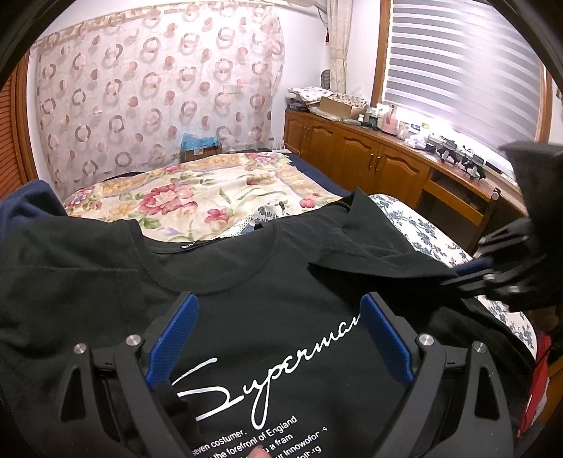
Operator: What's the distance to the bed at pixel (197, 197) from the camera position?
Robot: I'd estimate 0.9 metres.
Operator: What distance separates the point at (104, 139) from the camera?
Robot: It's about 1.2 metres away.
Operator: Please tell me whether the point at (157, 162) or the point at (409, 148) is farther from the camera.
Robot: The point at (157, 162), by depth.
Operator: From this vantage point, how far off is the curtain at pixel (158, 88)?
Robot: 1.3 metres, roughly.
